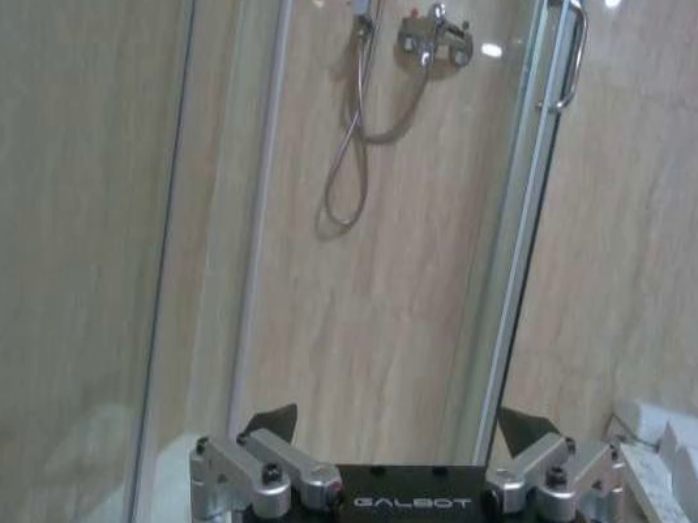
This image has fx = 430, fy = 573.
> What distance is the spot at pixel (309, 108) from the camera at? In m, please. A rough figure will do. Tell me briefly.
Looks like 1.3 m.
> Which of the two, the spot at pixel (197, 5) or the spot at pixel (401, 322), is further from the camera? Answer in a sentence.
The spot at pixel (401, 322) is farther.
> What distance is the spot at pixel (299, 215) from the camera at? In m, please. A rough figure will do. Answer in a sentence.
It's about 1.3 m away.
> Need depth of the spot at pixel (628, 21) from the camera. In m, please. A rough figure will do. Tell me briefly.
About 1.1 m from the camera.
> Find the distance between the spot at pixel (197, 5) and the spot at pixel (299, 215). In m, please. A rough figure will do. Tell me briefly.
Approximately 0.8 m.
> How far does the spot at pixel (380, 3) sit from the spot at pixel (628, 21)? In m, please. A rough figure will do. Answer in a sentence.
It comes to 0.7 m.
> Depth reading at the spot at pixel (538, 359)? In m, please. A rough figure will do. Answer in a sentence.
Its depth is about 1.2 m.
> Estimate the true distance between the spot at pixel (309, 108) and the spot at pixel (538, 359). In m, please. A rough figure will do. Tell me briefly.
approx 0.9 m
